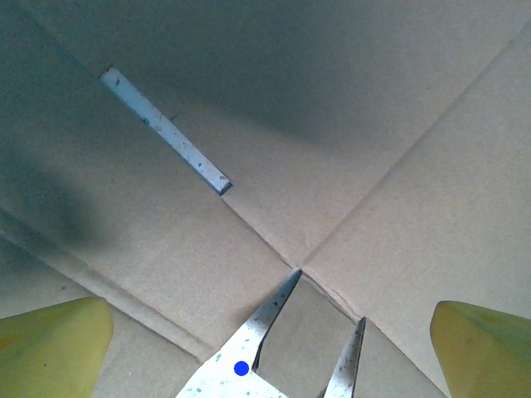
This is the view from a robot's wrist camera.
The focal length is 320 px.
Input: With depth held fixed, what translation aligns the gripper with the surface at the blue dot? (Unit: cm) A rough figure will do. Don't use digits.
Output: Left one centimetre, then down seven centimetres.
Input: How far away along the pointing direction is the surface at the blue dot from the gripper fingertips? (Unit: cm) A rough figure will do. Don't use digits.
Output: Three centimetres.
